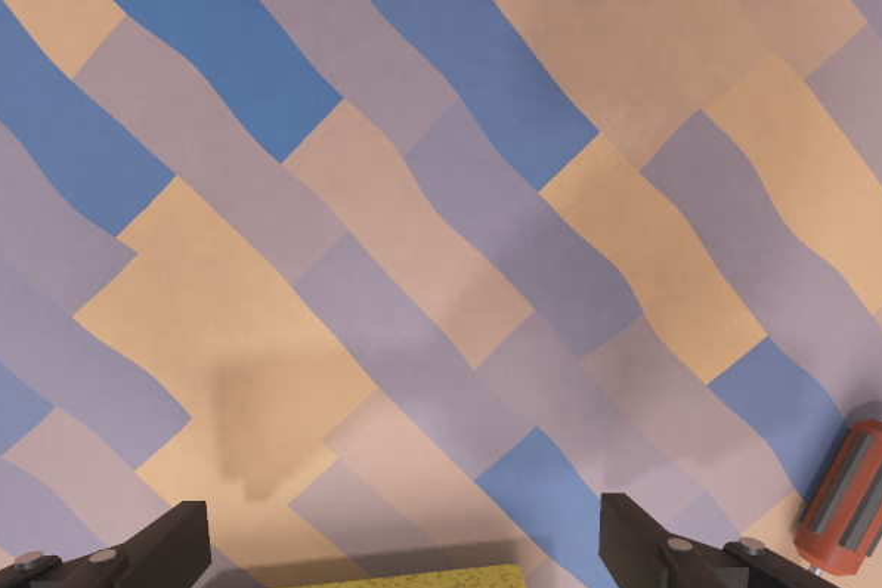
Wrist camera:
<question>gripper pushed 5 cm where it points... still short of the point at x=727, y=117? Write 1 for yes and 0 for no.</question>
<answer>0</answer>
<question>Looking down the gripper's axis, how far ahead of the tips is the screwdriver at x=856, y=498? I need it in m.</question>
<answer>Around 0.011 m to go.</answer>
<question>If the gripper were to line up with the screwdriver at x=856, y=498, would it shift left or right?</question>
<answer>Looks like right.</answer>
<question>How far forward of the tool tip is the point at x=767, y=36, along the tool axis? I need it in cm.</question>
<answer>I'd say 2.4 cm.</answer>
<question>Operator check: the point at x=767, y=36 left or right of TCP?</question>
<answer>From what I can see, right.</answer>
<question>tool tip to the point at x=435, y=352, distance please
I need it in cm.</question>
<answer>Close to 5.2 cm.</answer>
